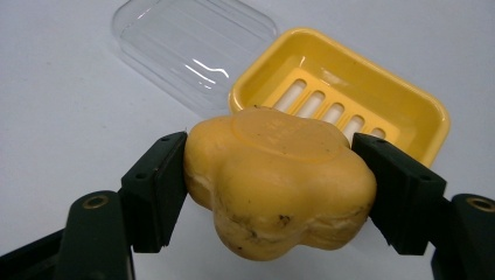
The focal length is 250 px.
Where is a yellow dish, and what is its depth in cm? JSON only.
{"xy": [309, 78], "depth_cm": 20.3}
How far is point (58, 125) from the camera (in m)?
0.199
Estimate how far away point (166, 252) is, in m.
0.165
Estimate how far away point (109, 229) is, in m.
0.057
